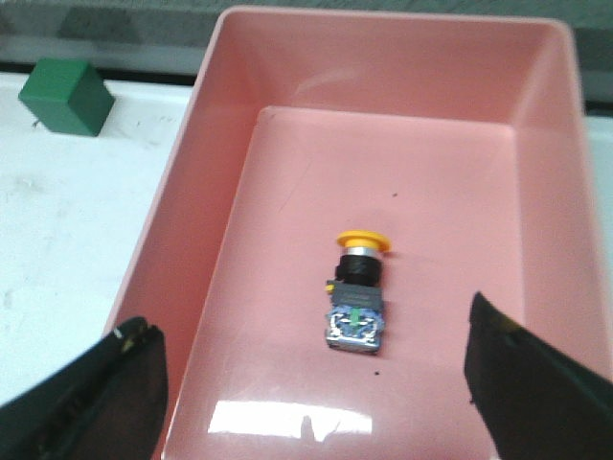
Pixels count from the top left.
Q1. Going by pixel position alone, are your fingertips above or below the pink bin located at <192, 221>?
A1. Below.

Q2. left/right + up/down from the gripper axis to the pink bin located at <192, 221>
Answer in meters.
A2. Left 0.077 meters and down 0.039 meters.

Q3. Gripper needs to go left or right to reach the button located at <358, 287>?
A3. Right.

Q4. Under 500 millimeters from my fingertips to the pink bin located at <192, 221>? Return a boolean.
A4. True

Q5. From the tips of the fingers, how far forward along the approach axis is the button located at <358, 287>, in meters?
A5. 0.172 meters.

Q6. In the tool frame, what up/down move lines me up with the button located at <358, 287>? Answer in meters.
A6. Down 0.077 meters.

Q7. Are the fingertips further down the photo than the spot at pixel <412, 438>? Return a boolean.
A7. False.

